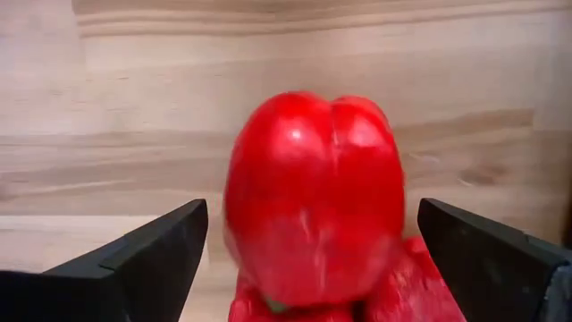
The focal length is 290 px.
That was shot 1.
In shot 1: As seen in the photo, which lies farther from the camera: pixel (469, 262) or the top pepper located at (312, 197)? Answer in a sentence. Measured from the camera, the farther of pixel (469, 262) and the top pepper located at (312, 197) is the top pepper located at (312, 197).
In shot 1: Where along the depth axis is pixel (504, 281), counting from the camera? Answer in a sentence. The camera's distance to pixel (504, 281) comes out to 6.9 centimeters.
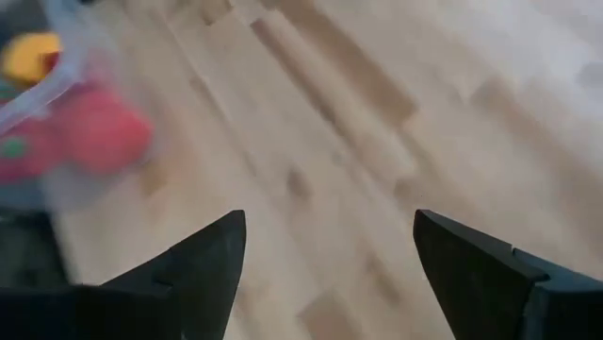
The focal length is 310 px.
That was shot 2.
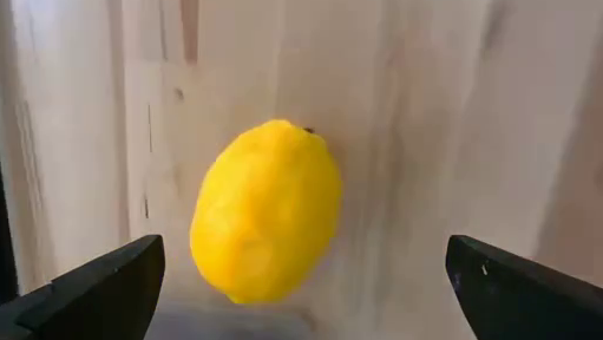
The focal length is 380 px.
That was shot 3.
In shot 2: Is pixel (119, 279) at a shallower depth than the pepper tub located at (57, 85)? Yes
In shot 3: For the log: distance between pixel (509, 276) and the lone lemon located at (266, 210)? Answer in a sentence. The estimated distance from the lone lemon located at (266, 210) to pixel (509, 276) is 8.3 centimeters.
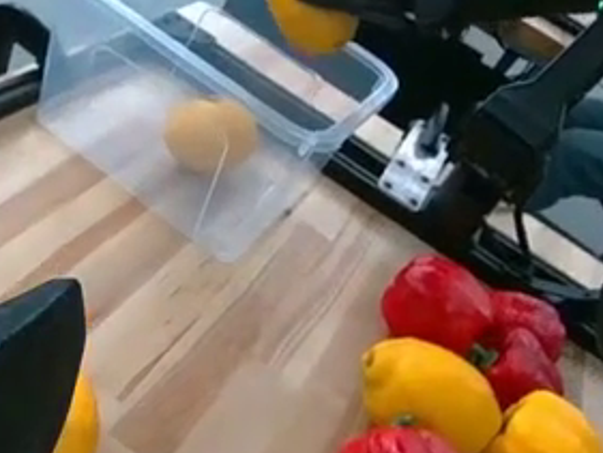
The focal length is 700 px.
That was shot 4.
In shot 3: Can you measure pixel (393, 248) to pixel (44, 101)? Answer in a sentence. The real-world distance between pixel (393, 248) and pixel (44, 101) is approximately 21.1 centimeters.
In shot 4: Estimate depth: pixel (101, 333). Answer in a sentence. Pixel (101, 333) has a depth from the camera of 45.2 centimeters.
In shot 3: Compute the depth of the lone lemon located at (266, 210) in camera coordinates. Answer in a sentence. Along the camera's viewing axis, the lone lemon located at (266, 210) is 14.3 centimeters out.
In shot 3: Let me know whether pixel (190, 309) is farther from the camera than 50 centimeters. No
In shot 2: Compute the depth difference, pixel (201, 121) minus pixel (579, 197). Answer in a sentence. Along the depth axis, pixel (201, 121) lies beyond pixel (579, 197) by 8.1 centimeters.
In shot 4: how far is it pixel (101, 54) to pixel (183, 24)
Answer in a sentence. The straight-line distance between pixel (101, 54) and pixel (183, 24) is 17.9 centimeters.
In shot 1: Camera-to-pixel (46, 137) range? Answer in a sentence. The depth of pixel (46, 137) is 17.7 centimeters.
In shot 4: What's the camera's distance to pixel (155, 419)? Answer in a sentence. The camera sees pixel (155, 419) at a depth of 42.5 centimeters.
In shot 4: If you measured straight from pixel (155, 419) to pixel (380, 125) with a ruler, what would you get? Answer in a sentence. The estimated distance from pixel (380, 125) to pixel (155, 419) is 50.3 centimeters.
